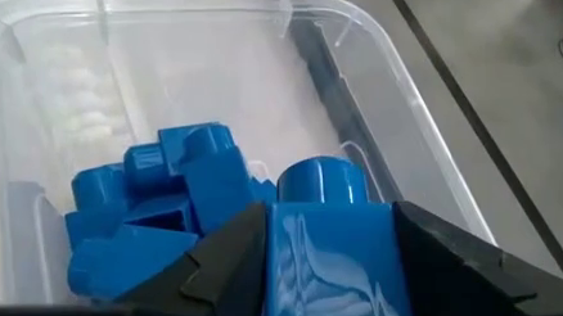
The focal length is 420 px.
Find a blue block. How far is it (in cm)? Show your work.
Location: (333, 276)
Endpoints: (267, 272), (401, 270)
Apparent size = sqrt((401 - 267)**2 + (272 - 270)**2) = 134 px
Actual size ~ 2.9 cm
Distance from the camera = focal length * actual size / apparent size = 420 * 2.9 / 134 = 9.1 cm
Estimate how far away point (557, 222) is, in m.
1.629
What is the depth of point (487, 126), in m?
1.745
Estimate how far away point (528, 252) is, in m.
1.516
